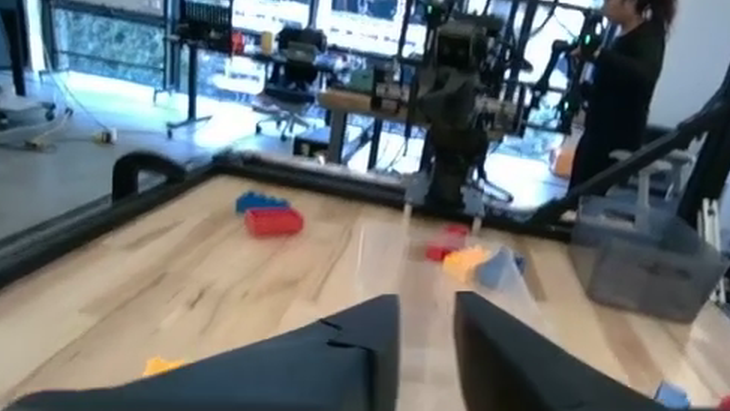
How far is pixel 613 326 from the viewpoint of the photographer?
0.515 metres

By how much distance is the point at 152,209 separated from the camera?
0.620m

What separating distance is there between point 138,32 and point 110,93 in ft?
2.132

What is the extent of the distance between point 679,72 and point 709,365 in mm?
4128

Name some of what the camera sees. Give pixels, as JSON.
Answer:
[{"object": "person", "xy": [633, 59]}]

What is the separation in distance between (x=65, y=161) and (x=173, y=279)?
128.71 inches

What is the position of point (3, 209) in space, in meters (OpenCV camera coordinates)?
(-1.776, 0.020, 2.430)

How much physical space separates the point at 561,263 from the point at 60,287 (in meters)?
0.589

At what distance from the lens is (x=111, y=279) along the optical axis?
45.4cm

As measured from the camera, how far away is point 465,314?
91 mm

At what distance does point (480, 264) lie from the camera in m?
0.568

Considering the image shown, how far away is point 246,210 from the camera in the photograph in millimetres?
611

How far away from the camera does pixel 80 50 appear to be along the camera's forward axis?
15.453ft

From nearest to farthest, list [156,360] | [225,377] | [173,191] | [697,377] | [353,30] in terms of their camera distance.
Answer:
[225,377]
[156,360]
[697,377]
[173,191]
[353,30]

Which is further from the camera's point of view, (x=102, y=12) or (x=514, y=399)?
(x=102, y=12)

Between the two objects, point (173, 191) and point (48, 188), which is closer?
point (173, 191)

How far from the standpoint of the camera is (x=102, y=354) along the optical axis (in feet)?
1.166

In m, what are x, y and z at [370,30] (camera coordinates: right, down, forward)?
(0.056, -1.461, 4.143)
